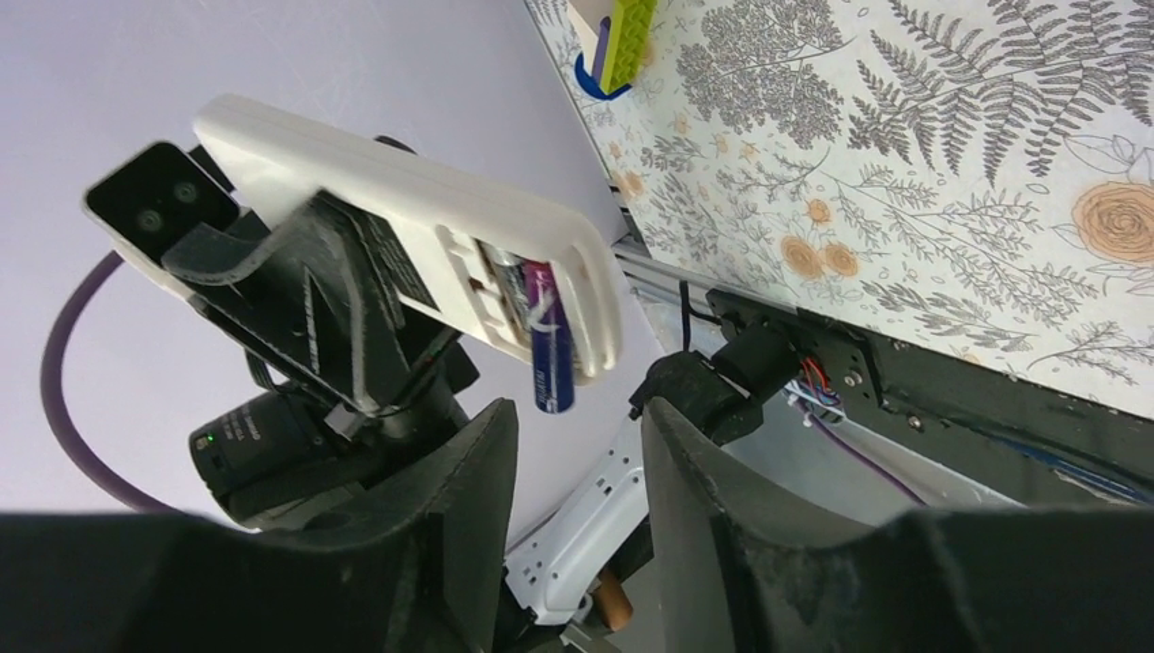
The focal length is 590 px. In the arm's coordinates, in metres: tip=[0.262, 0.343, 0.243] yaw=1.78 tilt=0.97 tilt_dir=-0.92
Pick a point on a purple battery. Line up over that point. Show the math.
Purple battery: pixel (550, 339)
Spot straight below the gripper: (579, 405)
Gap right in the image ~ -0.013 m
Gap up in the image ~ 0.021 m
Image right, in the arm's axes = (cos(yaw), sin(yaw)) = (cos(1.78), sin(1.78)) = (-0.208, 0.978)
Image up, in the arm's axes = (-sin(yaw), cos(yaw)) = (-0.978, -0.208)
Move = gap right * image right + gap up * image up = -0.013 * (-0.208, 0.978) + 0.021 * (-0.978, -0.208) = (-0.018, -0.017) m
New position = tip + move = (0.262, 0.343) + (-0.018, -0.017) = (0.244, 0.326) m
Distance to move = sqrt((-0.018)**2 + (-0.017)**2) = 0.025 m
Lined up before moving (within 0.02 m)? 0.025 >= 0.02, so no
